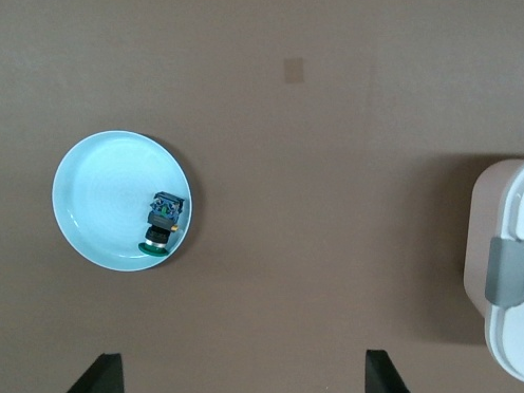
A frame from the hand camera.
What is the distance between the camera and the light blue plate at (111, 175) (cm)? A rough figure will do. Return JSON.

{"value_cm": 54}

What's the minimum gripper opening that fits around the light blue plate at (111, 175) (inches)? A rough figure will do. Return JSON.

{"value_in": 7}

